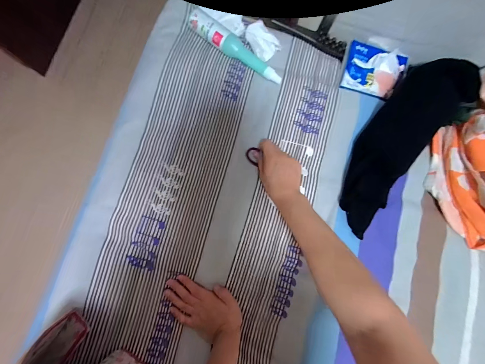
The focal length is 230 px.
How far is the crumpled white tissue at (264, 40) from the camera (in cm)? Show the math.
Edge pixels: (247, 25), (273, 56)
True span ≈ 8.4 cm
Apparent span = √((273 - 247)² + (56 - 25)²) = 40 px
Distance = focal length × true span / apparent span = 230 × 8.4 / 40 = 48.3 cm
